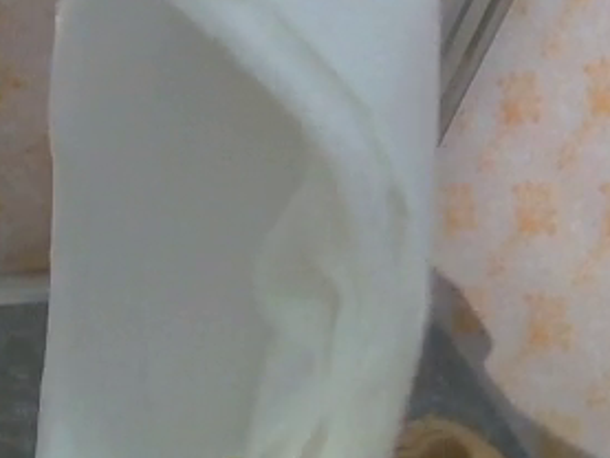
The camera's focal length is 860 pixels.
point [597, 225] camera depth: 671mm
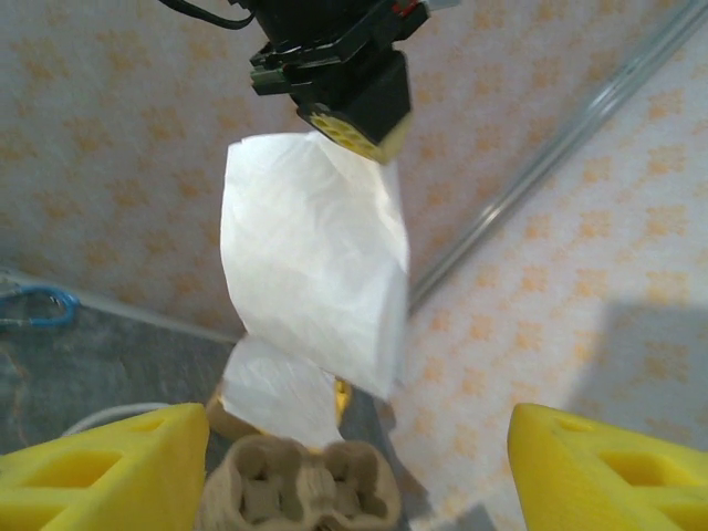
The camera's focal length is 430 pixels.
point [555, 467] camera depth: 73mm
